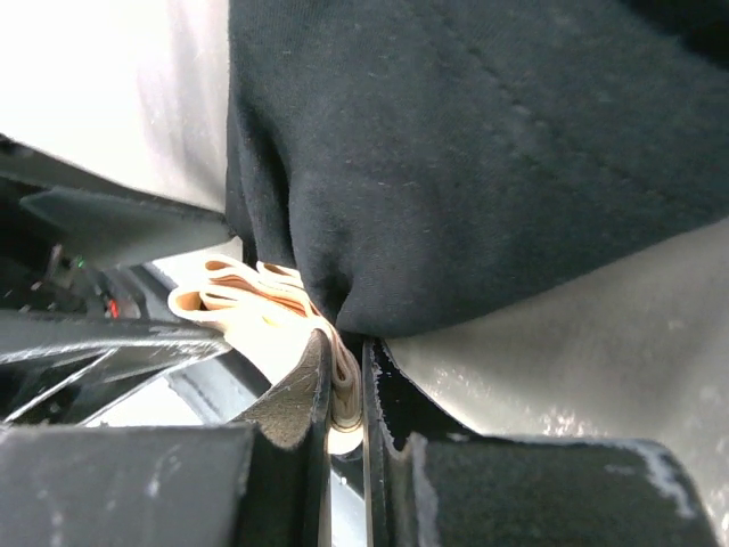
farther item, the surface at column 507, row 270 vs the surface at column 365, row 307:
The surface at column 365, row 307.
the surface at column 666, row 394 distance to camera:
8.5 cm.
farthest of the surface at column 545, row 189 and the surface at column 231, row 262:
The surface at column 231, row 262.
the surface at column 463, row 241 distance to camera:
9.7 cm.
the surface at column 533, row 133 distance from lens:
7.9 cm.
